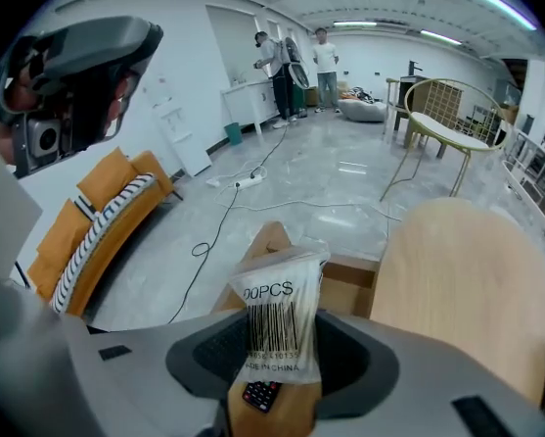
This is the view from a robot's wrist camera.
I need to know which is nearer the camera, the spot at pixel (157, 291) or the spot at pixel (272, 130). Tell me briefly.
Should be the spot at pixel (157, 291).

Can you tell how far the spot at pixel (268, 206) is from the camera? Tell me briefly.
Estimated at 94.9cm.

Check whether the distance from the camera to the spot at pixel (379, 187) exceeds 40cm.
yes

